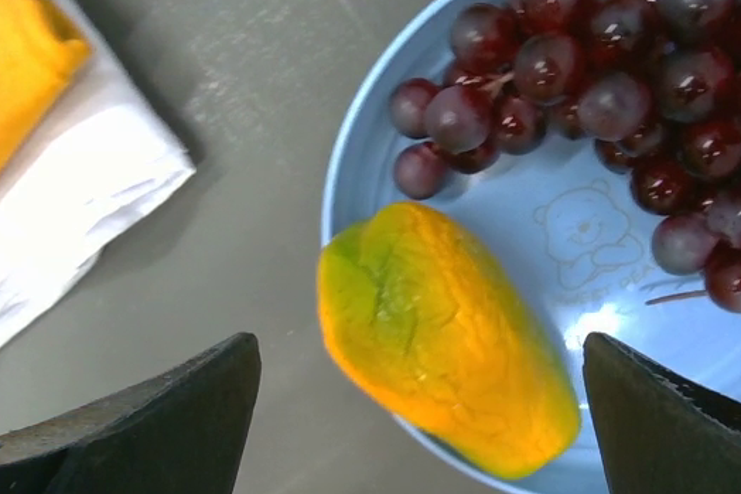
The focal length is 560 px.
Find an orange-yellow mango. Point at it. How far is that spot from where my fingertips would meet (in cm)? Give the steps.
Where the fingertips would meet: at (420, 347), depth ≈ 14.9 cm
Orange-yellow mango: at (441, 339), depth ≈ 16.3 cm
Ahead = object depth - fingertip depth = 16.3 - 14.9 = 1.4 cm
Right of the fingertips ≈ 0.6 cm
Down from the fingertips ≈ -0.1 cm
Straight-line distance = √(ahead² + right² + down²) = √(1.4² + 0.6² + (-0.1)²) = 1.5 cm
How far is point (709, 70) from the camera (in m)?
0.142
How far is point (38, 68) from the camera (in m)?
0.188
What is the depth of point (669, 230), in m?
0.177
